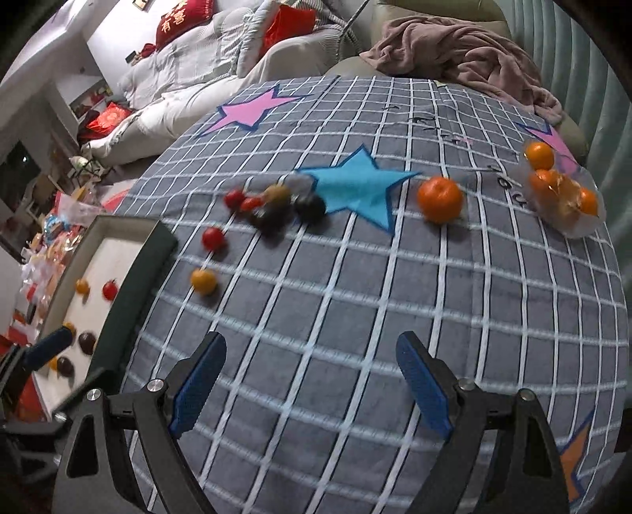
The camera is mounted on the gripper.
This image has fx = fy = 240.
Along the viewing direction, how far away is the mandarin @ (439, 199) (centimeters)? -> 16.1 cm
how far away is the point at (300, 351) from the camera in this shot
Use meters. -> 0.155 m
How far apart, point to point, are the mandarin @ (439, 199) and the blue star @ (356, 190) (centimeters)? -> 7.8 cm
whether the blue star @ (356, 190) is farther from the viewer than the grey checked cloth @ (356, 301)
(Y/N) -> Y
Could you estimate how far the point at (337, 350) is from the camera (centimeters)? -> 15.1 cm
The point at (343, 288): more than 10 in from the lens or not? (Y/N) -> N
